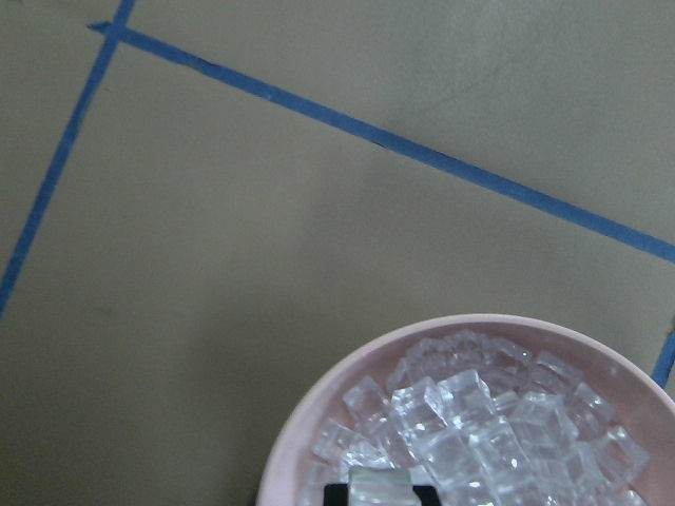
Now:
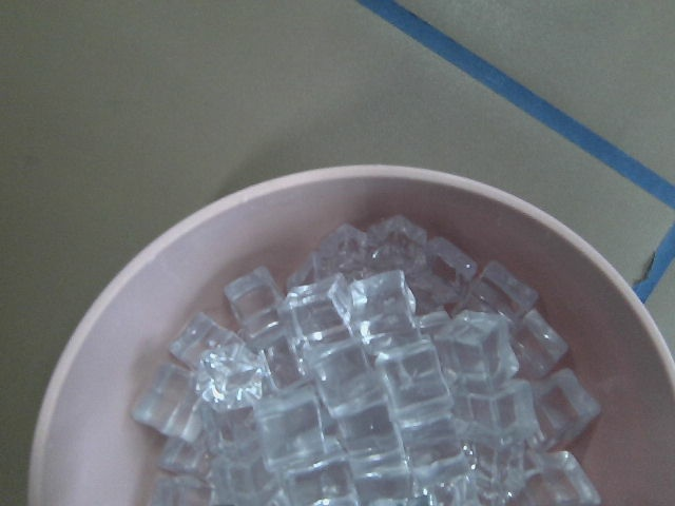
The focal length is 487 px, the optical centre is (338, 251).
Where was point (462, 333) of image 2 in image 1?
[530, 413]
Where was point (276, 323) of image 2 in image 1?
[386, 419]
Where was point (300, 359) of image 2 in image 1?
[409, 444]
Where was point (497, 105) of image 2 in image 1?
[524, 213]
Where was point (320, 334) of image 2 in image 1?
[421, 425]
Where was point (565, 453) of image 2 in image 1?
[630, 492]
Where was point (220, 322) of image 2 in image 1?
[343, 421]
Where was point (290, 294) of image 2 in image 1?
[393, 397]
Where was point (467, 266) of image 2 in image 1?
[524, 354]
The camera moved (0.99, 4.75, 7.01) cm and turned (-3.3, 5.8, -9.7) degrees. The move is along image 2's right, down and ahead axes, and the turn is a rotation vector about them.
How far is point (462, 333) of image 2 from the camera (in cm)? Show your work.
In image 1: (530, 413)
Lens distortion: small
Corrected for the turn = (530, 413) rotated by (3.3, -5.8, 9.7) degrees = (446, 402)
Shift in y = 402 - 333 = 69 px
Pixels from centre = 402 - 251 = 151 px
Depth = (focal length * move down - pixels from centre * move ahead) / shift = (487 * 4.75 - 151 * 7.01) / 69 = (2313.25 - 1058.51) / 69 = 1254.74 / 69 = 18.2 cm
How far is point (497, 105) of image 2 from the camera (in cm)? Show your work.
In image 1: (524, 213)
Lens distortion: small
Corrected for the turn = (524, 213) rotated by (3.3, -5.8, 9.7) degrees = (476, 213)
Shift in y = 213 - 105 = 108 px
Pixels from centre = 213 - 251 = -38 px
Depth = (focal length * move down - pixels from centre * move ahead) / shift = (487 * 4.75 - (-38) * 7.01) / 108 = (2313.25 - (-266.38)) / 108 = 2579.63 / 108 = 23.9 cm
